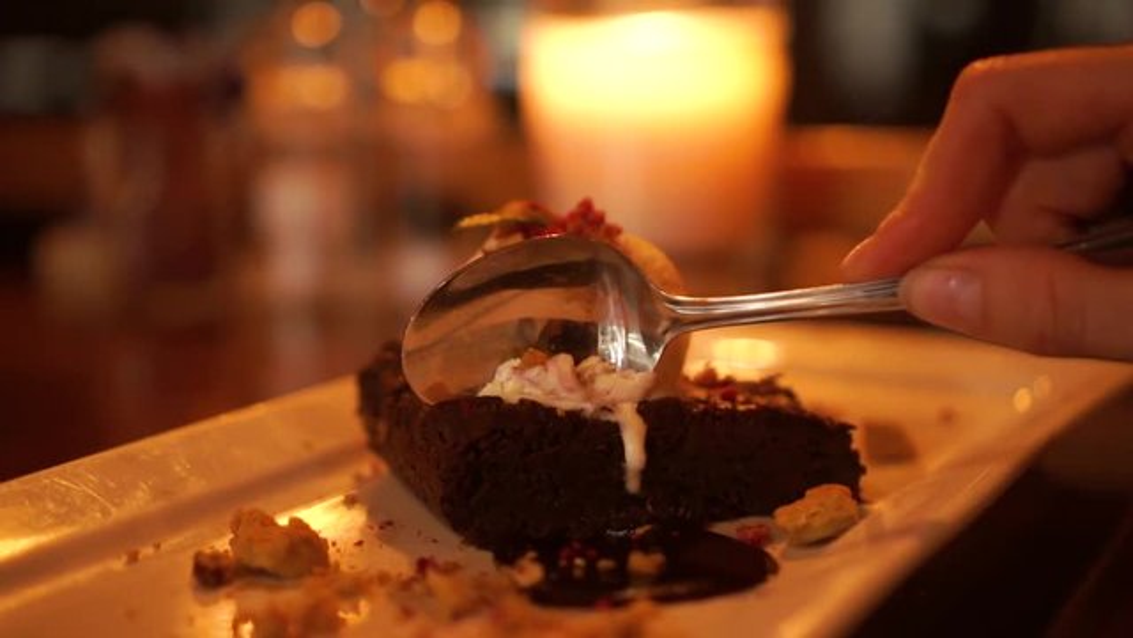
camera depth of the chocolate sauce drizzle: 14 in
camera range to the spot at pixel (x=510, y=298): 16 in
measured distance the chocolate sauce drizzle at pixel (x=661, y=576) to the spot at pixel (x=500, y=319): 3 in
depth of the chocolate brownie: 15 in
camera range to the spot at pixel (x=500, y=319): 16 in
